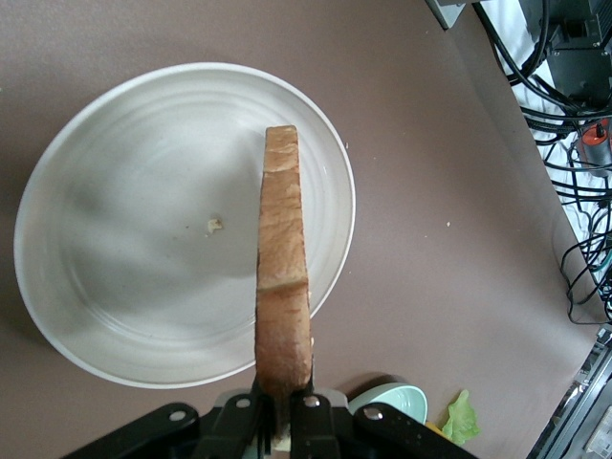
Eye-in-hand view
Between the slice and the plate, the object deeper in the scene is the plate.
